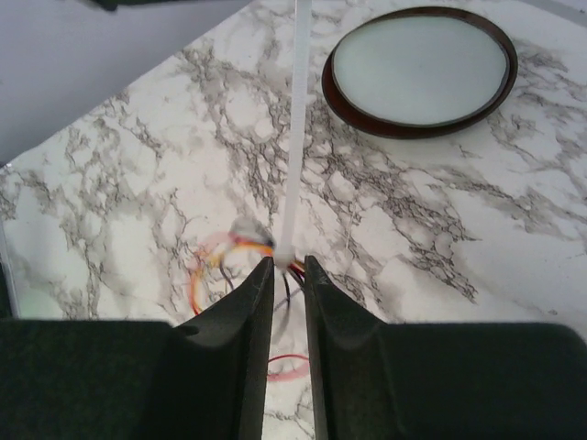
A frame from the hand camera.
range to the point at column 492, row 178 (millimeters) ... 343
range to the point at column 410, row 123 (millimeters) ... 365
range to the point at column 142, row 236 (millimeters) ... 413
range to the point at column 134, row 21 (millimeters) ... 540
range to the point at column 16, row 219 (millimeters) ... 482
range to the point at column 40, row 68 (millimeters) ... 514
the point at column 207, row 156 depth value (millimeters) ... 446
